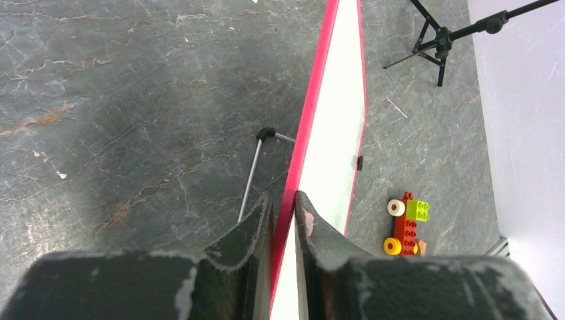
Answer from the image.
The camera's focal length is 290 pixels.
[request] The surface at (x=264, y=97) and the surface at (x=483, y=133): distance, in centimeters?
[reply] 64.7 cm
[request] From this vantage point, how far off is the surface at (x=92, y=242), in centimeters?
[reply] 25.5 cm
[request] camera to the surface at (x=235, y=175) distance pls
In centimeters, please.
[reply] 33.6 cm
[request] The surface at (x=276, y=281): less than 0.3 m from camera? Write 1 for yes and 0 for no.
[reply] 1
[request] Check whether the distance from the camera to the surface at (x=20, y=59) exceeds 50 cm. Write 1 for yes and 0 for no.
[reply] 0
